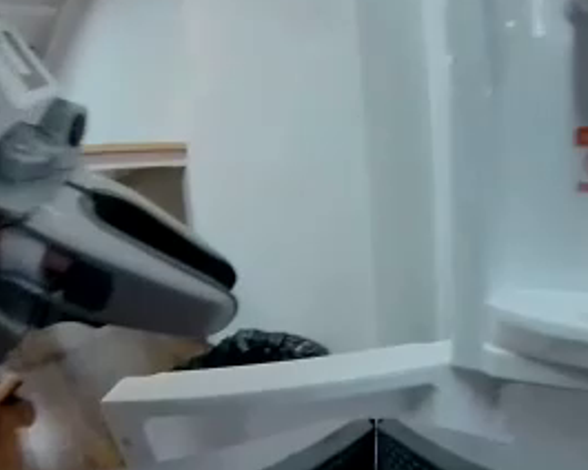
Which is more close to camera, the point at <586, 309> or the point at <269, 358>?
The point at <586, 309>

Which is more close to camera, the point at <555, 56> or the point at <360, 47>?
The point at <555, 56>

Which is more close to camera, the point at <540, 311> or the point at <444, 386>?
The point at <540, 311>

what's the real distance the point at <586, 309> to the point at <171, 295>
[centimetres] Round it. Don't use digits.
Twenty-two centimetres

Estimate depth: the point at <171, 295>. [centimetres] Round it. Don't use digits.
Fourteen centimetres

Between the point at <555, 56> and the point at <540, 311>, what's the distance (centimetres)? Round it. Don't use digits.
Sixteen centimetres

